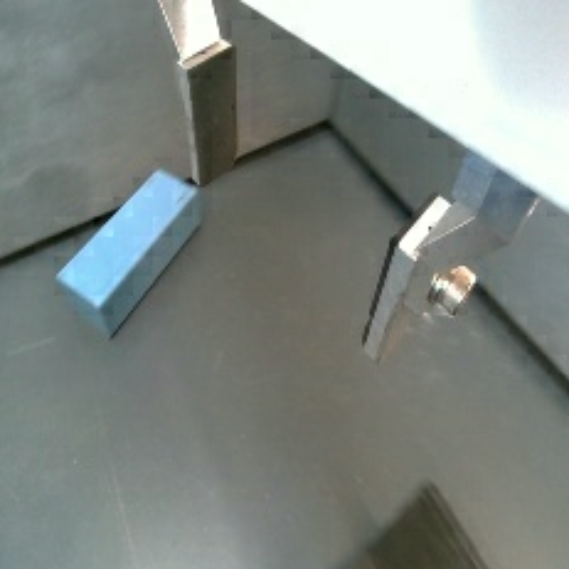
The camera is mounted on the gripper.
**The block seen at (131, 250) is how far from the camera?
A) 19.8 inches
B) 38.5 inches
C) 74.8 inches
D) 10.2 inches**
D) 10.2 inches

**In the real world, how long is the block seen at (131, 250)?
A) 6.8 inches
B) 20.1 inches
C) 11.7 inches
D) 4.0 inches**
D) 4.0 inches

